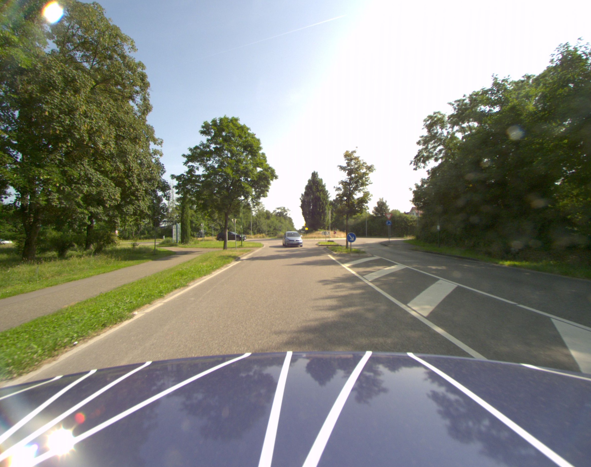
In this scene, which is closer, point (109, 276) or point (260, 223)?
point (109, 276)

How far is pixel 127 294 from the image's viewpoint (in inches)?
257

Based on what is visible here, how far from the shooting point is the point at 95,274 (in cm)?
966

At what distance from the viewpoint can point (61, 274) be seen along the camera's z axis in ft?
30.2

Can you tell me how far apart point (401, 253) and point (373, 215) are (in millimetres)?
43817

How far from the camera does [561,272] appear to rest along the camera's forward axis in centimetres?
860

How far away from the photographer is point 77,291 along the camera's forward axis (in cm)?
718

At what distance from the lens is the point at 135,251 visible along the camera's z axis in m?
17.8

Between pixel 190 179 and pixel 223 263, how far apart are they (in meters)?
9.64

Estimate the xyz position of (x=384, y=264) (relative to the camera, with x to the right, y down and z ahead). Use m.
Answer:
(4.30, 1.49, 11.48)

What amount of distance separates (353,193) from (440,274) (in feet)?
27.3

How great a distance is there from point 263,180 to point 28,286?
13425 mm

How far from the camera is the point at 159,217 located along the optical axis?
570 inches

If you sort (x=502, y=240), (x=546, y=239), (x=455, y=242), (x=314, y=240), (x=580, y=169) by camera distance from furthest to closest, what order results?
1. (x=314, y=240)
2. (x=455, y=242)
3. (x=502, y=240)
4. (x=546, y=239)
5. (x=580, y=169)

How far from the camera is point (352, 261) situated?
39.6ft

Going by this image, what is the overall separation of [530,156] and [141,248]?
90.4 ft

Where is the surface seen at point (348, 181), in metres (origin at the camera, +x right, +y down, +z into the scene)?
(3.56, -3.53, 16.15)

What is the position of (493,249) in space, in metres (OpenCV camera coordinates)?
(11.73, 0.96, 14.25)

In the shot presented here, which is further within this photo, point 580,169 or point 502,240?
point 502,240

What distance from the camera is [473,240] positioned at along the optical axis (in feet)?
55.6

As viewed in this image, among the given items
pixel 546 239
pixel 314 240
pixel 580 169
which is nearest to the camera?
pixel 580 169

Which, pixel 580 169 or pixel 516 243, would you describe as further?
pixel 516 243

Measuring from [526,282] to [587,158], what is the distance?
333 inches
